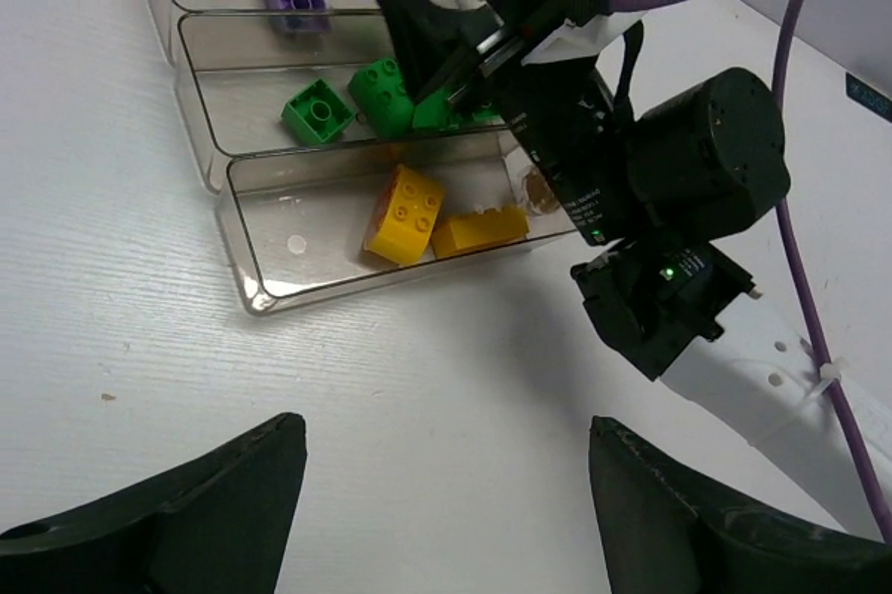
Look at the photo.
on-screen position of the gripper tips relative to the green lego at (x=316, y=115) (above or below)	Below
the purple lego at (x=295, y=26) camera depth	34.4 cm
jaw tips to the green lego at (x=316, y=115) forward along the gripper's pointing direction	28.4 cm
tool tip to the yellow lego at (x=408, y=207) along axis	23.2 cm
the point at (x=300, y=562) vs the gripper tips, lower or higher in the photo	Lower
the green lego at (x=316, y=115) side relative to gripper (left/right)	Left
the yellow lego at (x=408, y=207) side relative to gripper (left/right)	Left
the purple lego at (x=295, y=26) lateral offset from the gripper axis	Left 9.8 cm
